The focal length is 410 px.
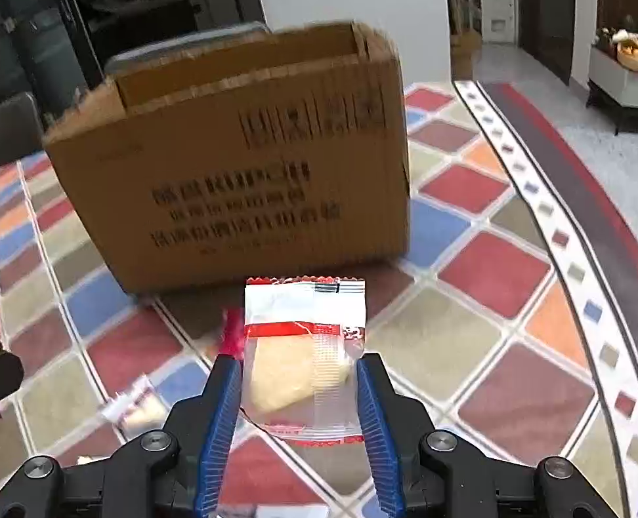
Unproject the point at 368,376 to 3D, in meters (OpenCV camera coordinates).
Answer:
(0.014, 0.032, 0.106)

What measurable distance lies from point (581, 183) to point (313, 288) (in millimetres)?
326

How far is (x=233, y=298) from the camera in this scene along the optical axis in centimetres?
29.6

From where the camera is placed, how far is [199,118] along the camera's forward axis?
0.682 ft

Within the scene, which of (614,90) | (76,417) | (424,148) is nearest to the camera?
(76,417)

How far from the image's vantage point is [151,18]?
8.718ft

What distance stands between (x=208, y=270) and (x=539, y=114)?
420 mm

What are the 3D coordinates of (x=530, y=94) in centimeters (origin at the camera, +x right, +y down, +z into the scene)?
(127.3, -97.0, 203.5)

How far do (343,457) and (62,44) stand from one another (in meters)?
1.770

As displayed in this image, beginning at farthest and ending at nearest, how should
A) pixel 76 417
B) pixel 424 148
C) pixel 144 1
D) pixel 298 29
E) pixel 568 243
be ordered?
1. pixel 144 1
2. pixel 424 148
3. pixel 298 29
4. pixel 568 243
5. pixel 76 417

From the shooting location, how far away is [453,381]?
8.76 inches

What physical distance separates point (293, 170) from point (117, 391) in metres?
0.193

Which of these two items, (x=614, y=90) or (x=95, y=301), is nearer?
(x=95, y=301)

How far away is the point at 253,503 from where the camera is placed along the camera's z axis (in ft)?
0.612

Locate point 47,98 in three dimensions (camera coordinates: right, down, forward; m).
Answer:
(-1.200, -0.722, 1.401)

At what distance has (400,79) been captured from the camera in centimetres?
20.6

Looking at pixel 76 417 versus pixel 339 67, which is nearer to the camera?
pixel 339 67

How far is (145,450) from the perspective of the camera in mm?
71

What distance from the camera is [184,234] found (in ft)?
0.867

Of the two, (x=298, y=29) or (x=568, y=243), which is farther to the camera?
(x=298, y=29)

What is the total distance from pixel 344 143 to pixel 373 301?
0.109 m

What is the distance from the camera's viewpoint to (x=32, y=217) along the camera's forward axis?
45.4 centimetres

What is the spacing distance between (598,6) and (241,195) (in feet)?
7.868
